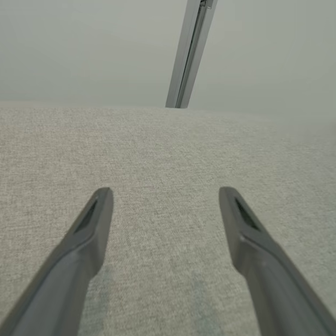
whats closer to the camera the spot at (104, 153) or the spot at (182, 247)
spot at (182, 247)

depth from camera for the spot at (182, 284)
In inches, please. Digits only.
5.1

Which one is more distant from the lens: the spot at (137, 22) or the spot at (281, 208)?
spot at (137, 22)

